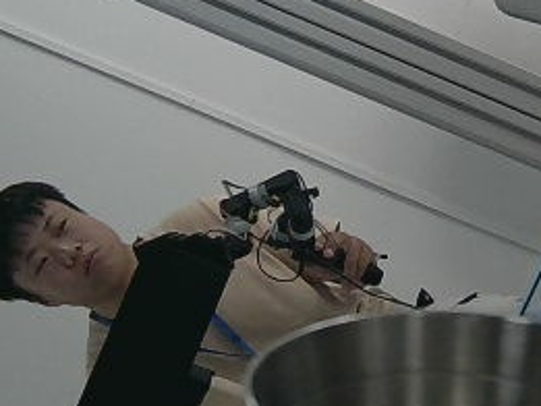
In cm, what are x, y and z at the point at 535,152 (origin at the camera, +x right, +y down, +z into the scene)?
(19.2, -3.7, 68.4)

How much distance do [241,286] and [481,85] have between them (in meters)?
1.162

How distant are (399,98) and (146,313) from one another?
70.0 centimetres

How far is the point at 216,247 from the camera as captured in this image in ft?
4.371

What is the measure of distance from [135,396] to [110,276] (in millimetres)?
548

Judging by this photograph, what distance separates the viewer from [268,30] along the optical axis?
2.256 ft

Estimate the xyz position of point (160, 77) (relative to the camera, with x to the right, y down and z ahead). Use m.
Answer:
(-0.296, -0.341, 2.659)

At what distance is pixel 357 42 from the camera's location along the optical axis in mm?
683

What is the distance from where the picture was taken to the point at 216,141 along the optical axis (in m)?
2.654

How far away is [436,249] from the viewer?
265.9 cm

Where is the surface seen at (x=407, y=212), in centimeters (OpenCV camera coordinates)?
(38.1, 2.6, 266.4)

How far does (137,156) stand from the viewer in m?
2.647

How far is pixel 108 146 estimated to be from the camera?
2647 mm

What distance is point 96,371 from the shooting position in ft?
4.255

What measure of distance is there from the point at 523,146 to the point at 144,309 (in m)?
0.730

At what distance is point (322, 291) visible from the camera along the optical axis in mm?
1817
